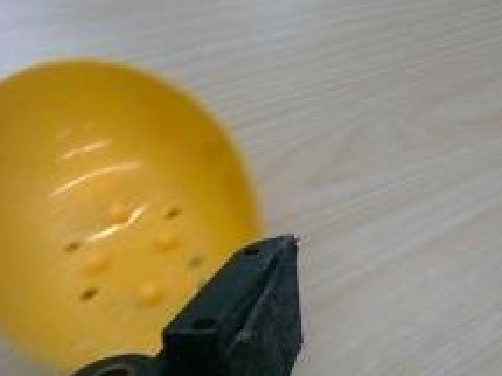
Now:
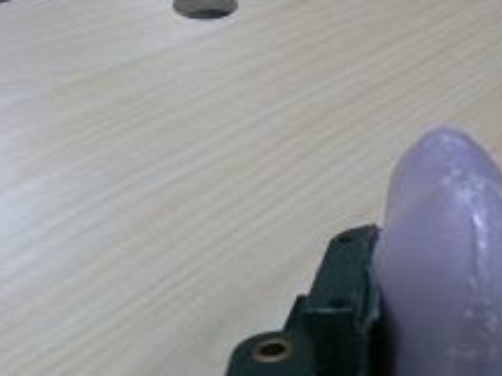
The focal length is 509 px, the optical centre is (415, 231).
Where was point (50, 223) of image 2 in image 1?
[306, 16]
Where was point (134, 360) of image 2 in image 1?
[378, 103]
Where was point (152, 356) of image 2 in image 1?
[391, 104]
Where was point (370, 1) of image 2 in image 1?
out of view
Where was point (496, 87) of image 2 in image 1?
out of view
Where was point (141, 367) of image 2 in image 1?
[384, 108]
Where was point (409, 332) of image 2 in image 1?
moved
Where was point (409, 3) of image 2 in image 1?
out of view
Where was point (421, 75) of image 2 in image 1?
out of view
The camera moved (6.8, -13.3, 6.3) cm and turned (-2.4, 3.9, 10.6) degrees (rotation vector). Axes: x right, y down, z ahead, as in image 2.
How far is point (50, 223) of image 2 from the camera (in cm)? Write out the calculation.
In image 1: (306, 16)
Lens distortion: too large to triangulate
Estimated depth: about 25.8 cm
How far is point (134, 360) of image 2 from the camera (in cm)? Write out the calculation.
In image 1: (378, 103)
Lens distortion: small
Without the rotation = (378, 103) rotated by (2.4, -3.9, -10.6) degrees = (317, 91)
Shift in y = 91 - 360 = -269 px
Pixels from centre = 91 - 231 = -140 px
Depth = (focal length * move down - pixels from centre * move ahead) / shift = (509 * (-13.3) - (-140) * 6.3) / (-269) = (-6769.7 - (-882)) / (-269) = -5887.7 / (-269) = 21.9 cm
